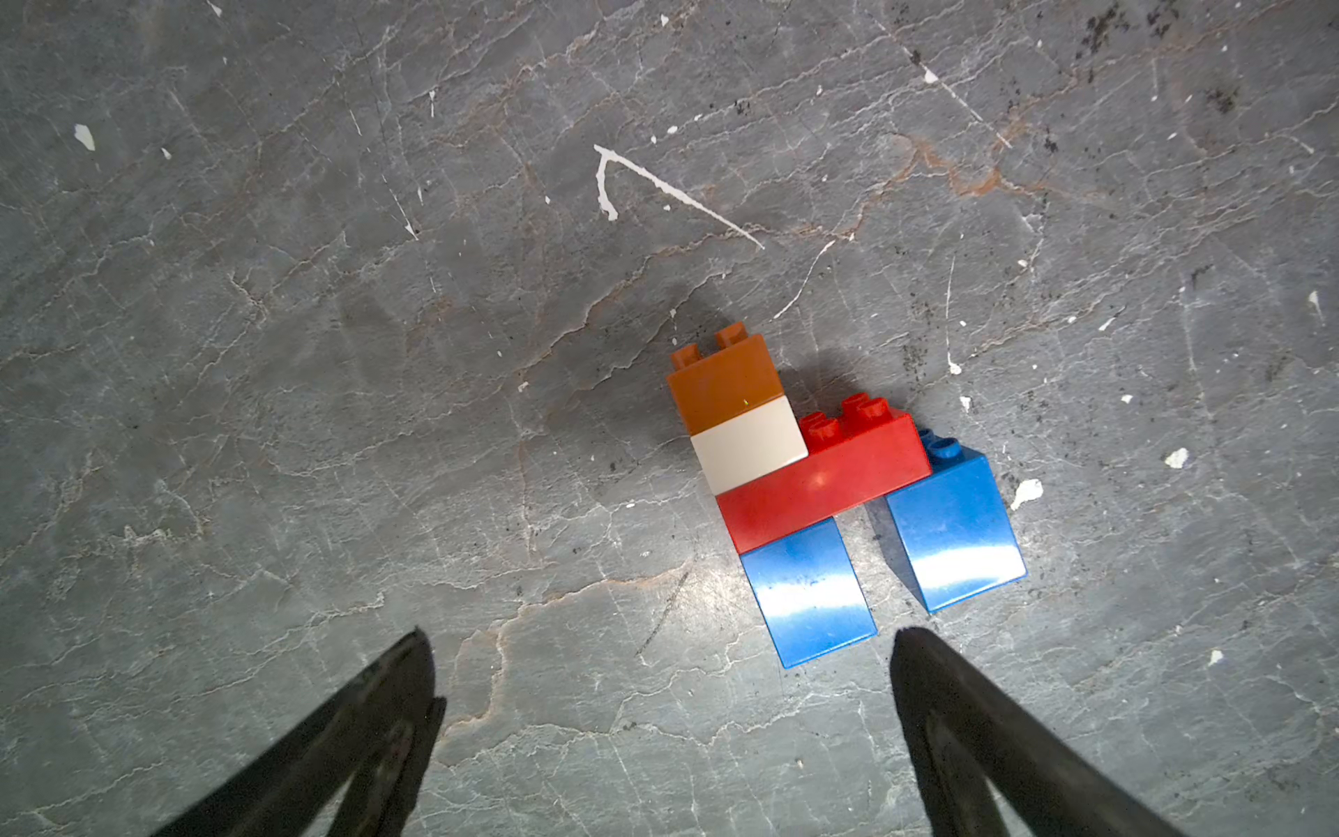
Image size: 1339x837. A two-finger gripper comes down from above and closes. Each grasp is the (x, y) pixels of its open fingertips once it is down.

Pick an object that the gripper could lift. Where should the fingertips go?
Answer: [[700, 505], [945, 399]]

